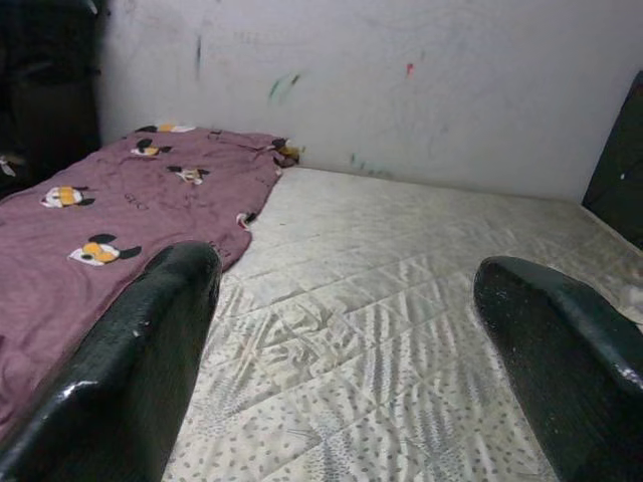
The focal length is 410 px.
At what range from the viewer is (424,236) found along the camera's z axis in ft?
3.513

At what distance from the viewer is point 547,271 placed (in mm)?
83

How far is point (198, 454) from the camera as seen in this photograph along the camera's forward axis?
0.488 meters

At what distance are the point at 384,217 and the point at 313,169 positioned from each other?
416 mm

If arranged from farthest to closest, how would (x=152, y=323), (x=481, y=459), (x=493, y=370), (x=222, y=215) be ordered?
(x=222, y=215), (x=493, y=370), (x=481, y=459), (x=152, y=323)

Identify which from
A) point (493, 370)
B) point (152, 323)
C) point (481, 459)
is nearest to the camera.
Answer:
point (152, 323)

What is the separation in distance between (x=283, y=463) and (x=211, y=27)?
1306 millimetres

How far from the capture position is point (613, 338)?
6.2 centimetres

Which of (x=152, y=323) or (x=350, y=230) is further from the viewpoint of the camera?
(x=350, y=230)

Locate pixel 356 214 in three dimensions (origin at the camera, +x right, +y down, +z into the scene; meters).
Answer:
(0.092, -0.069, 1.152)

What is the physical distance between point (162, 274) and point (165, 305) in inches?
0.40

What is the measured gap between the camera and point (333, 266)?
35.09 inches

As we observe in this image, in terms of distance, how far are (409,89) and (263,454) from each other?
46.68 inches

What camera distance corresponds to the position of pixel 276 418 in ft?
1.775

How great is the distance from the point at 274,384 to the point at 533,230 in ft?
3.036

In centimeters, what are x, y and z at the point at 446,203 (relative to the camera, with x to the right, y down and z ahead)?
(39.0, -11.3, 129.5)

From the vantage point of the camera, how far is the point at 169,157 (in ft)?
4.227

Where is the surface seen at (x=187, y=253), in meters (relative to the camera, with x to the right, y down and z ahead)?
(-0.030, 0.003, 0.091)

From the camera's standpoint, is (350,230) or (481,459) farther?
(350,230)

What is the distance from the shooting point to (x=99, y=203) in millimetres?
1004

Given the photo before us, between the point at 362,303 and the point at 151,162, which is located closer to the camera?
the point at 362,303

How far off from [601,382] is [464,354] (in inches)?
26.61

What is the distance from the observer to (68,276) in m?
0.739
